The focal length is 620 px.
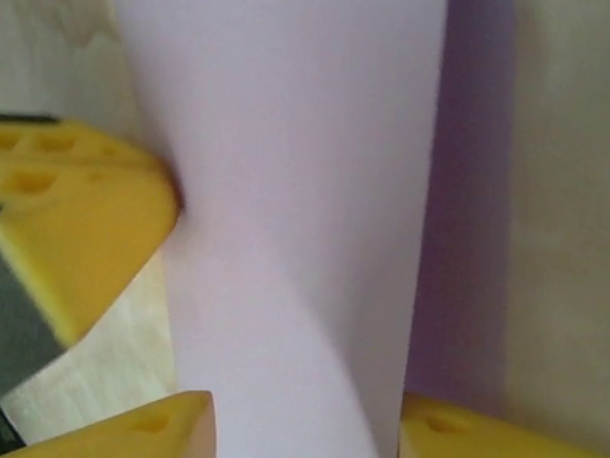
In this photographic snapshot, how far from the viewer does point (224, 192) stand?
0.13m

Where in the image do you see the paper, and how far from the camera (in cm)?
[280, 88], 10.7 cm

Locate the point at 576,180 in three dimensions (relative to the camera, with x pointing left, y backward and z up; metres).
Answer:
(-0.032, -0.073, 0.006)

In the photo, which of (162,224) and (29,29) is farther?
(29,29)

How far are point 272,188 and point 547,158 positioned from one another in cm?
5.6

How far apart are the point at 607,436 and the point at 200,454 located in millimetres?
53

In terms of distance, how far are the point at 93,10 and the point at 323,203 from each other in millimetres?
87

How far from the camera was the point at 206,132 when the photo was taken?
0.425ft

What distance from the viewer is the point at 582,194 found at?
7.2cm

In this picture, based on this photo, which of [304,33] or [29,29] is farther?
[29,29]

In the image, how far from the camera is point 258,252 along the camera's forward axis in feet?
0.42

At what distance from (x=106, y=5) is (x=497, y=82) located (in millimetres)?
107

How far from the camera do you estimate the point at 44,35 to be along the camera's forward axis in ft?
0.59

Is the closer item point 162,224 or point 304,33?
point 304,33

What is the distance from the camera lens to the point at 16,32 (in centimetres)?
19.8

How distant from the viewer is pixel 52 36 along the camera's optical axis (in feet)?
0.58

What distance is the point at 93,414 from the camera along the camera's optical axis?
263 mm

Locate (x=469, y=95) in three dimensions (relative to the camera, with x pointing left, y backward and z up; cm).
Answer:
(-2.1, -7.9, 1.7)
